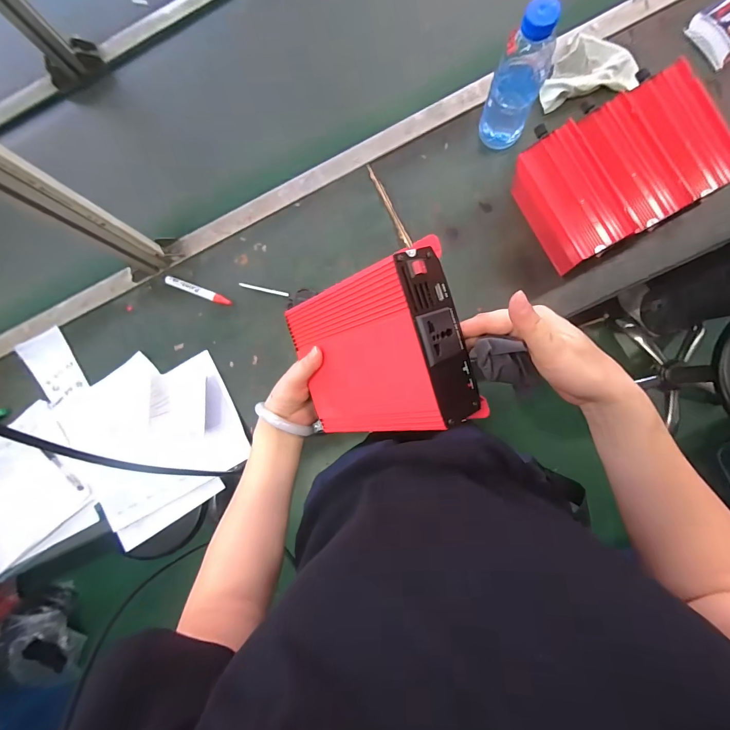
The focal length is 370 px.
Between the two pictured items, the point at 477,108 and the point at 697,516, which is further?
the point at 477,108

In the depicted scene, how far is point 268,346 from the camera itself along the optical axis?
25.66 inches

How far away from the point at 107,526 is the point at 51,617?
3.114 ft

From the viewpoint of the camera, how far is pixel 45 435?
659 millimetres

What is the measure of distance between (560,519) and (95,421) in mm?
736

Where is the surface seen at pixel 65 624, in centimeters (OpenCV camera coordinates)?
(-102.8, 89.3, 125.6)

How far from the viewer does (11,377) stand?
0.713m

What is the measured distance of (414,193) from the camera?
2.106 ft

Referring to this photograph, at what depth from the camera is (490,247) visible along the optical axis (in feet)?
2.101

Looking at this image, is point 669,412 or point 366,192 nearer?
point 366,192

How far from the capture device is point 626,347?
1.218 m

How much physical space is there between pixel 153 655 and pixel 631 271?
0.745 m

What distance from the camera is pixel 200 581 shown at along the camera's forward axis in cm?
35.7

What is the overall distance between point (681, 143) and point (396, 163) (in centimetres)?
39.6

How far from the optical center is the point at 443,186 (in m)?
0.636

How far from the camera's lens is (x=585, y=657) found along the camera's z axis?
0.166 meters

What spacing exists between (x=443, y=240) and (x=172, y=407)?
1.826 ft

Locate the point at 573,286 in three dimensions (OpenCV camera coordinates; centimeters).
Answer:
(34.8, -13.0, 60.8)

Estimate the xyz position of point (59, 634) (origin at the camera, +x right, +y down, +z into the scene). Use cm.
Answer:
(-102.4, 90.2, 122.5)

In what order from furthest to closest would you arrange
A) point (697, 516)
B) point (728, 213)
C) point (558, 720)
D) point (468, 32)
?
point (468, 32) → point (728, 213) → point (697, 516) → point (558, 720)

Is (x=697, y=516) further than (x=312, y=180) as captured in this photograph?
No

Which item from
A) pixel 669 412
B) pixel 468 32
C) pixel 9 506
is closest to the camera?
pixel 9 506

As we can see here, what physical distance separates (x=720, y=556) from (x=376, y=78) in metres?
1.133
